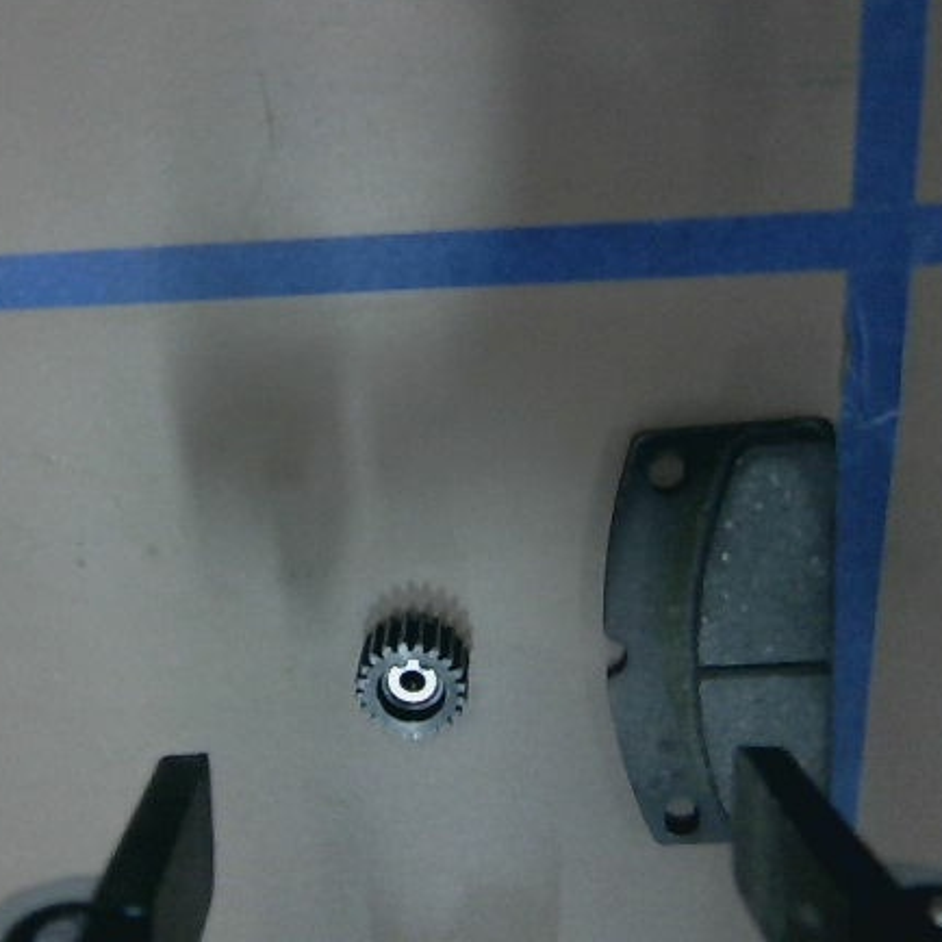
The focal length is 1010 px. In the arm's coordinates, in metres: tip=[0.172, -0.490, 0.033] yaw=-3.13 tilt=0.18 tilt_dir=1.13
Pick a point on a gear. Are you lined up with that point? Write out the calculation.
Gear: pixel (411, 676)
Spot straight below the gripper: (470, 678)
Gap right in the picture ≈ -0.011 m
Gap up in the picture ≈ -0.001 m
Picture right, in the arm's axes = (cos(yaw), sin(yaw)) = (cos(-3.13), sin(-3.13)) = (-1.000, -0.012)
Picture up, in the arm's axes = (-sin(yaw), cos(yaw)) = (0.012, -1.000)
Move = gap right * picture right + gap up * picture up = -0.011 * (-1.000, -0.012) + (-0.001) * (0.012, -1.000) = (0.011, 0.001) m
Target = tip + move = (0.172, -0.490) + (0.011, 0.001) = (0.183, -0.489) m
Distance to move = sqrt(0.011^2 + 0.001^2) = 0.011 m
Lined up (within 0.02 m)? 0.011 < 0.02, so yes
